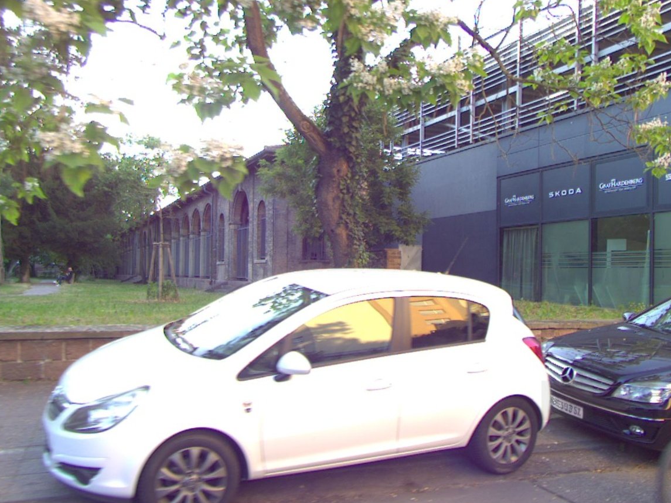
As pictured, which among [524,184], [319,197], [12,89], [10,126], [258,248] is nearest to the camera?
[12,89]

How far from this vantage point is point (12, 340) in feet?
21.4

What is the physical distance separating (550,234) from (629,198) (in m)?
6.72

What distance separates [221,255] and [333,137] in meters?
20.6

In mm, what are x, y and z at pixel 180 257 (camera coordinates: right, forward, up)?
(-10756, 39204, -377)

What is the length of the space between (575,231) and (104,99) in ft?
72.7

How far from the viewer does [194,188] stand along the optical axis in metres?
4.28

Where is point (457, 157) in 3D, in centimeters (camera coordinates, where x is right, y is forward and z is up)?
(434, 2112, 325)

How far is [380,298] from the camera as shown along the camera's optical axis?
423cm

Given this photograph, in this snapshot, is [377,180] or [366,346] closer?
[366,346]

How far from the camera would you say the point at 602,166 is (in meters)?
15.6

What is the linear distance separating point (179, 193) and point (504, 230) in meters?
20.2

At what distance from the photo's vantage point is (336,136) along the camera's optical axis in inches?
374

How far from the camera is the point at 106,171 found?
40.6 meters

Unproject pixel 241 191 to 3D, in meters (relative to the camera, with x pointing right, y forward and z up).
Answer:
(-4.60, 27.87, 2.81)

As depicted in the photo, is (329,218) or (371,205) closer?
(329,218)

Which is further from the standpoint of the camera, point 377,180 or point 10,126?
point 377,180

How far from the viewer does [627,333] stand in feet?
19.2

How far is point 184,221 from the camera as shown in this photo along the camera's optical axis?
39.3 metres

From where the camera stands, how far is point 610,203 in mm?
15443

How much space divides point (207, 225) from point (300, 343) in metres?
31.0

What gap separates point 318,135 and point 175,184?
558cm

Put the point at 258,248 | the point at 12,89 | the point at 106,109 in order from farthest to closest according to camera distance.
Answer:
the point at 258,248, the point at 12,89, the point at 106,109
